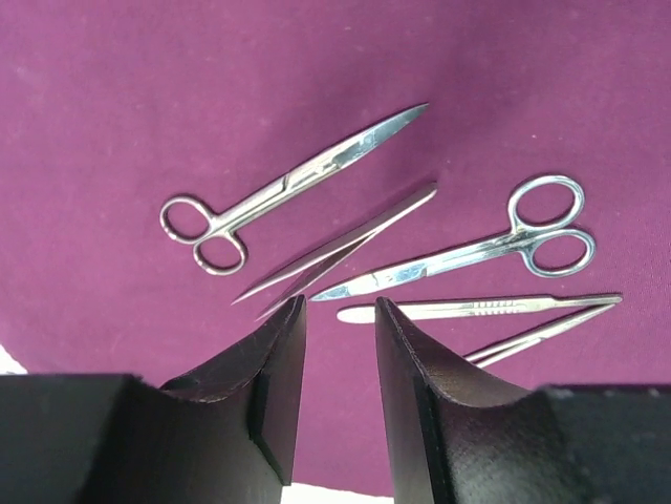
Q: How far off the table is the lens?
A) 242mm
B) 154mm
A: B) 154mm
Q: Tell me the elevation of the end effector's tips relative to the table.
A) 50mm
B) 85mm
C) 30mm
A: A) 50mm
